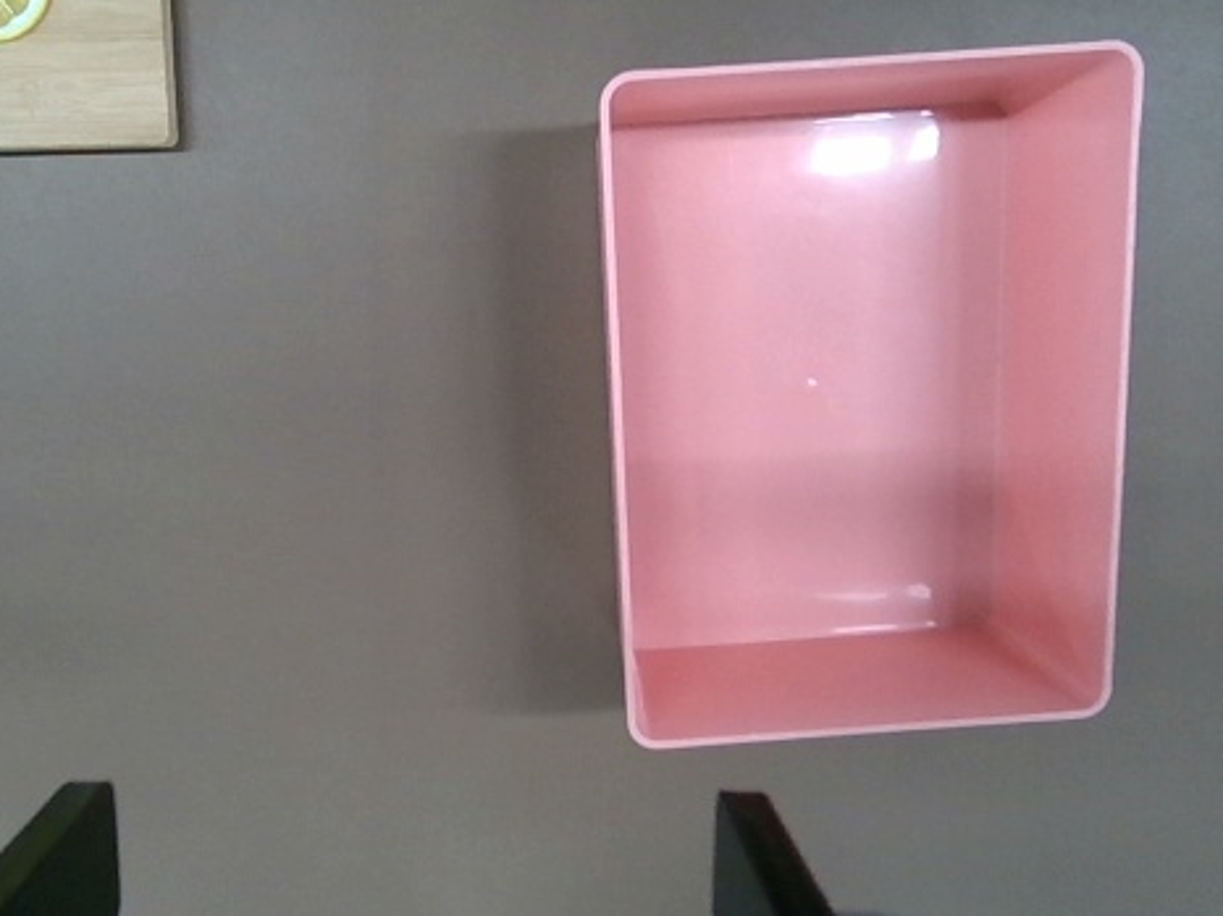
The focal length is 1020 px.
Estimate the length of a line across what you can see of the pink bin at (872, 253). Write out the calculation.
Physical size ≈ 24.8 cm
Opposite edges: (614, 406), (1125, 384)
Apparent size = sqrt((1125 - 614)^2 + (406 - 384)^2) = 511 px
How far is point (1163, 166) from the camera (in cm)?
54.7
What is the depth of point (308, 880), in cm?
62.4
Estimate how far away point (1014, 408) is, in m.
0.555
